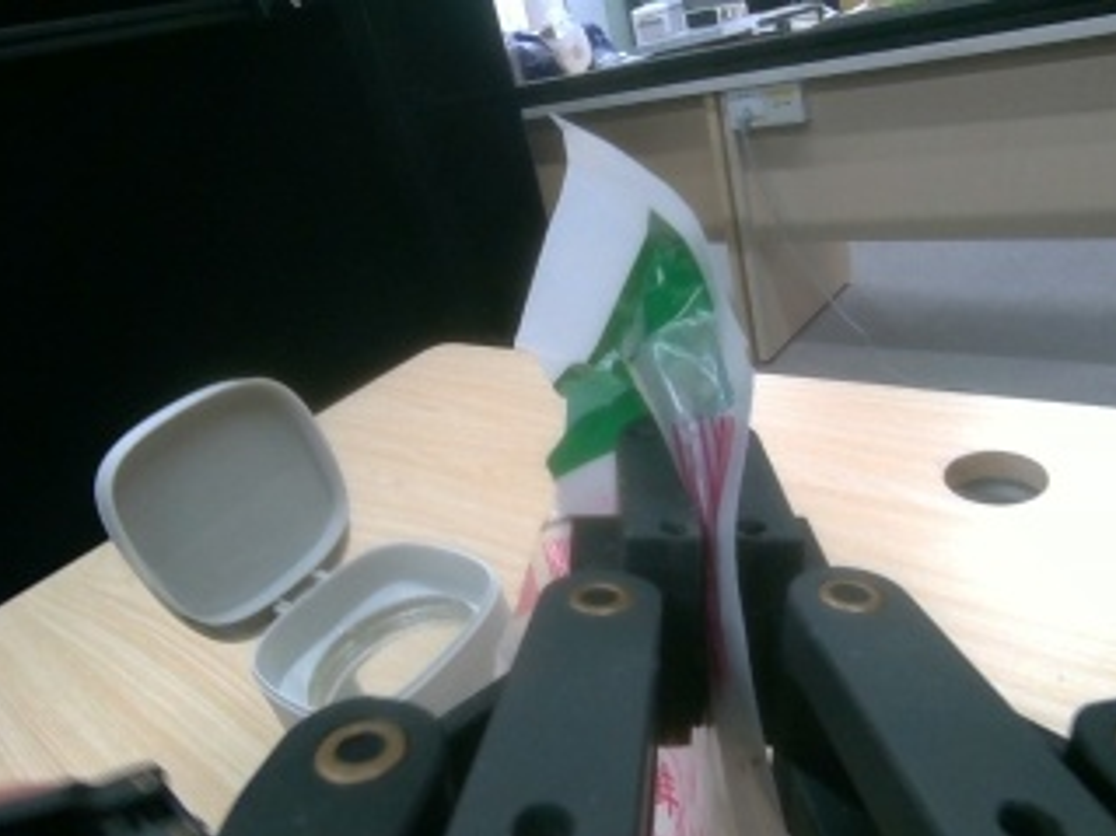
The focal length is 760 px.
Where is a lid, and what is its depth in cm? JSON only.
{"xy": [218, 491], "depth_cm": 25.5}
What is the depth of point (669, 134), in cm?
179.4
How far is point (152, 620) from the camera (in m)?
0.46
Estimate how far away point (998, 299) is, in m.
2.02
